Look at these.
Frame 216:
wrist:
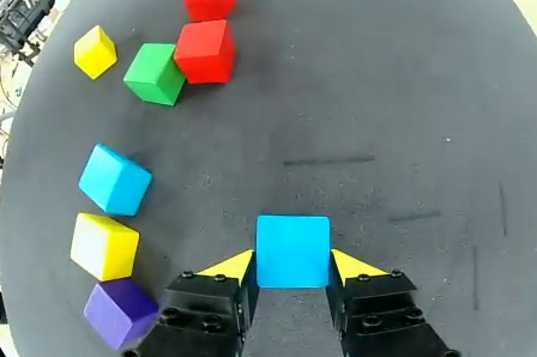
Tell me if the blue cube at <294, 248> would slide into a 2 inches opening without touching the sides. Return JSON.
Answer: {"estimate": true}
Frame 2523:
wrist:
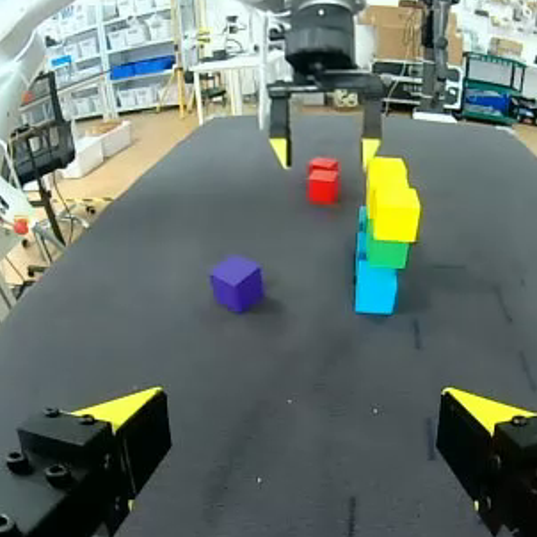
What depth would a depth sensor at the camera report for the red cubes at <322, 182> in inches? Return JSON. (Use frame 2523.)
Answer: {"estimate_in": 16.9}
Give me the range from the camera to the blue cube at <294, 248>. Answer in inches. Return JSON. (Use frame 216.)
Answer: {"estimate_in": 3.8}
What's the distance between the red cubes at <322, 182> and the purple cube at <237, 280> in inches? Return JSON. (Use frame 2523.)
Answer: {"estimate_in": 7.7}
